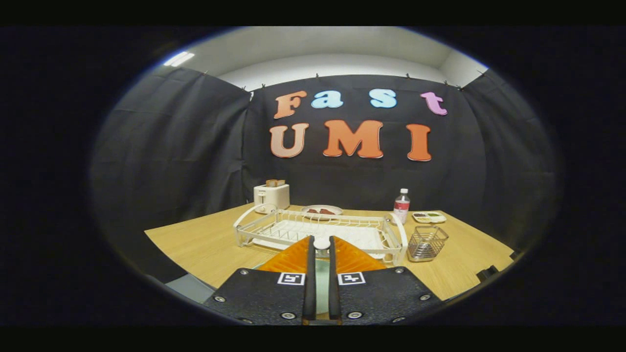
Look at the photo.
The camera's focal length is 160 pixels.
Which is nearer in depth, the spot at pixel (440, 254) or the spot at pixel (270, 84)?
The spot at pixel (440, 254)
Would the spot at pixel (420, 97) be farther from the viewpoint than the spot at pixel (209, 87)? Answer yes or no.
No
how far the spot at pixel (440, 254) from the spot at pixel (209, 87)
1.633 m
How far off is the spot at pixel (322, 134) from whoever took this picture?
0.896 m
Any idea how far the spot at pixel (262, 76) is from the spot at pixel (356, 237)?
1.466 m
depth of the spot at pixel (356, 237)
0.488 m
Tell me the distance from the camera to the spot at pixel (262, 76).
1.029 m
